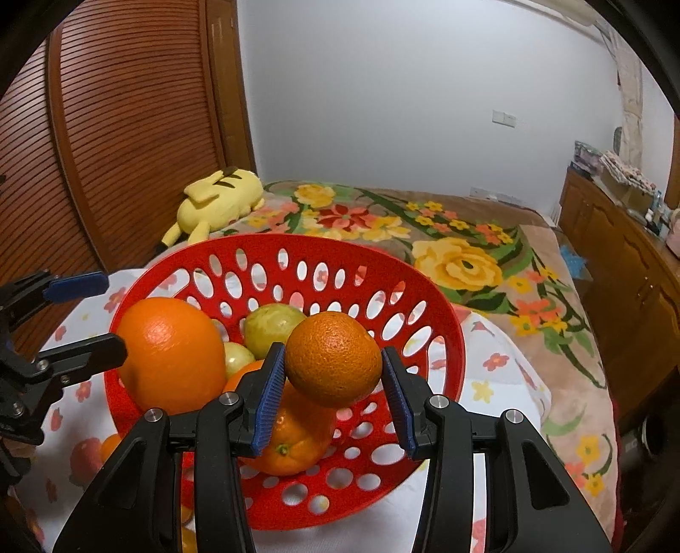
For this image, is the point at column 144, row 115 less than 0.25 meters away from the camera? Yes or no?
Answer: no
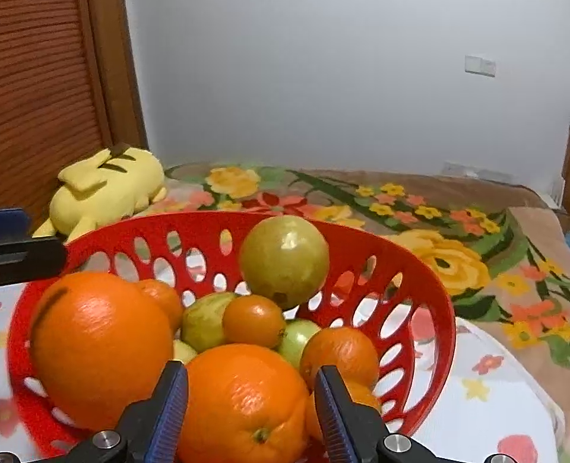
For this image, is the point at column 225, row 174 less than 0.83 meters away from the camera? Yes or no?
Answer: no
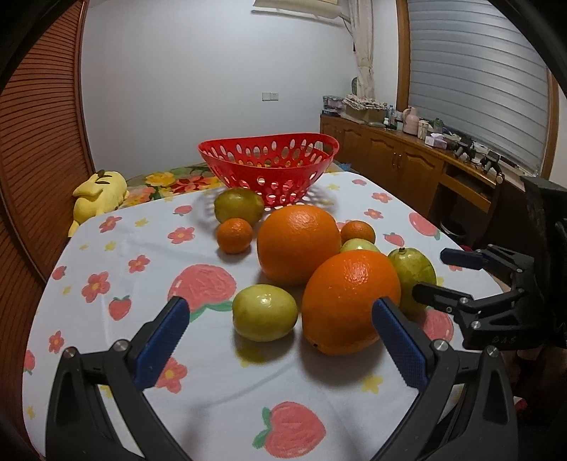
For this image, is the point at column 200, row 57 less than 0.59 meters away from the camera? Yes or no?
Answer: no
